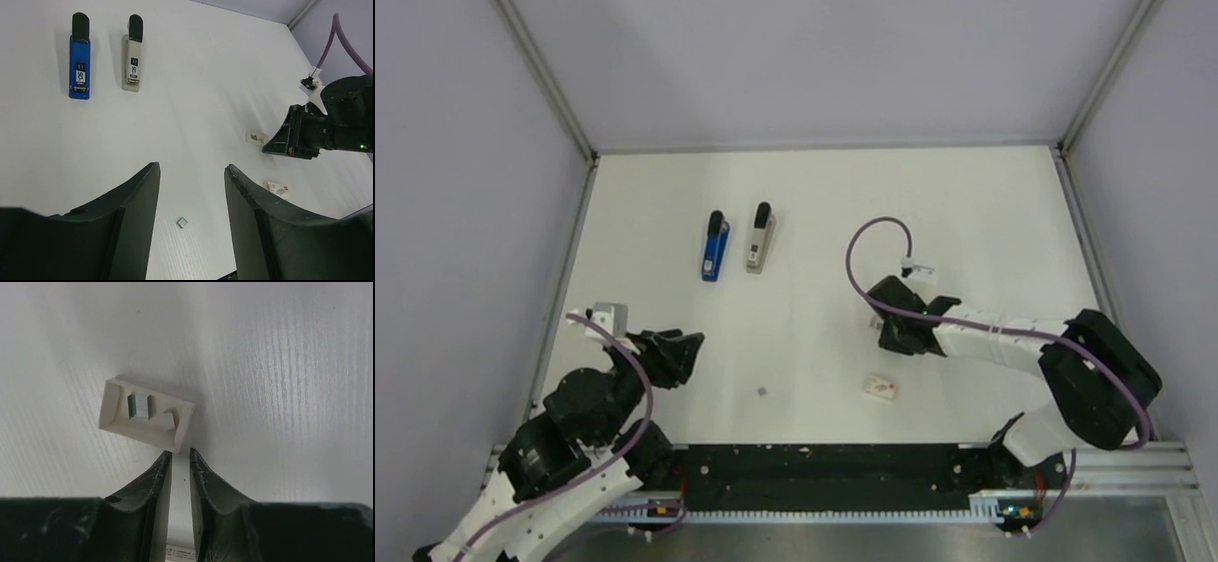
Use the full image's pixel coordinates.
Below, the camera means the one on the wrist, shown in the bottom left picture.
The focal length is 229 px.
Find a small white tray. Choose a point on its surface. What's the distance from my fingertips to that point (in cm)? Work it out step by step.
Where the fingertips would meet: pixel (180, 454), depth ≈ 14.9 cm
Small white tray: pixel (146, 416), depth ≈ 14.3 cm
Ahead = object depth − fingertip depth = 14.3 − 14.9 = -0.6 cm
Right of the fingertips ≈ -2.1 cm
Down from the fingertips ≈ -2.4 cm
Distance = √(ahead² + right² + down²) = √((-0.6)² + (-2.1)² + (-2.4)²) = 3.2 cm
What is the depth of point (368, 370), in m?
0.120
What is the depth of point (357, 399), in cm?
12.6
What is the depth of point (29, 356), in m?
0.141
